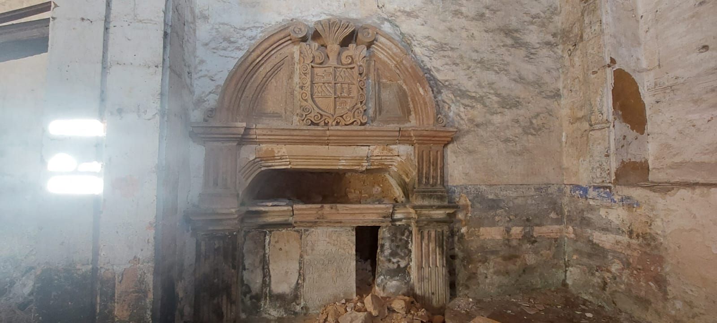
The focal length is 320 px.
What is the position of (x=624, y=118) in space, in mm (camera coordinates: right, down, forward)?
(2653, -431, 3180)

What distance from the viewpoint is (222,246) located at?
292cm

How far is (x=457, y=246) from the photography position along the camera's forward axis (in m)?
3.37

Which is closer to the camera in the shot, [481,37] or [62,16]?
[62,16]

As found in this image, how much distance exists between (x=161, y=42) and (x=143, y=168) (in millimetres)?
978

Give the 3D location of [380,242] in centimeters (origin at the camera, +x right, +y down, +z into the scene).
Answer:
(23, 84, 331)

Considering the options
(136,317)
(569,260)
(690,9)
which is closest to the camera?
(136,317)

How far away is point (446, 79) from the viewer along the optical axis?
3.46m

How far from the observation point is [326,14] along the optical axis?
3.36 meters

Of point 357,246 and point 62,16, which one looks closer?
point 62,16

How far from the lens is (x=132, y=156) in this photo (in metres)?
2.36

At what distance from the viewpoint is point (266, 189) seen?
12.4 feet

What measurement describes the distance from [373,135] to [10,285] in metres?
3.78

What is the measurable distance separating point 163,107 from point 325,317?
2.29 metres

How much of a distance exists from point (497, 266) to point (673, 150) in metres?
1.94

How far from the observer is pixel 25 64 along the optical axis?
3.21 m

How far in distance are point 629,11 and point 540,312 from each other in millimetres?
3179

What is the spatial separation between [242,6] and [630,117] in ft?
13.2

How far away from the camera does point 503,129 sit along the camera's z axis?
350 centimetres

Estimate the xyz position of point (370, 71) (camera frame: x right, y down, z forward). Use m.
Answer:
(0.13, -0.96, 3.38)

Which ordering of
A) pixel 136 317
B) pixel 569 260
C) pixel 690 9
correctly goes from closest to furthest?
pixel 136 317, pixel 690 9, pixel 569 260

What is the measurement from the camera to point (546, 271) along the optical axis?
3531 mm

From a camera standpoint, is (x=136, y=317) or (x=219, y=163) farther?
(x=219, y=163)
